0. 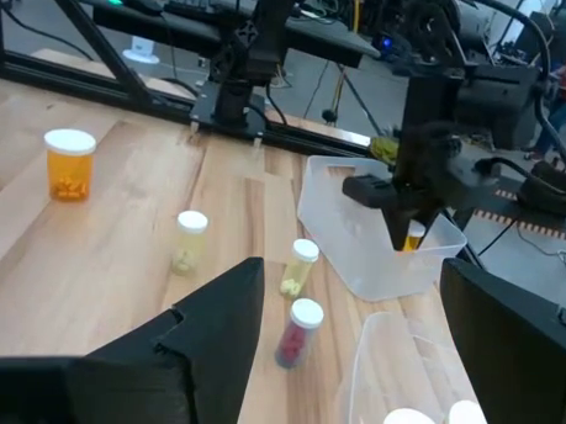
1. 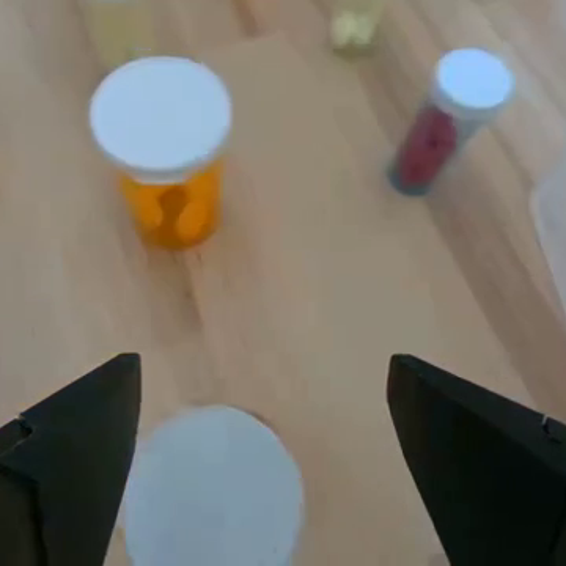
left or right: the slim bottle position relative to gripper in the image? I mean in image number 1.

Right.

